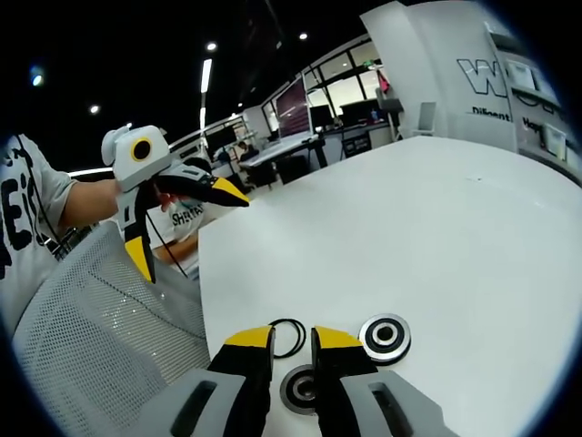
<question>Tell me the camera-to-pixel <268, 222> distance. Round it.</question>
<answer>approx. 16 in</answer>
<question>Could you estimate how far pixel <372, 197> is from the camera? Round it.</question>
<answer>approx. 14 in</answer>
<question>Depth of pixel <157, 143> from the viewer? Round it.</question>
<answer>approx. 7 in</answer>
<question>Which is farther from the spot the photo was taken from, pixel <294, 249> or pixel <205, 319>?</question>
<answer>pixel <294, 249></answer>
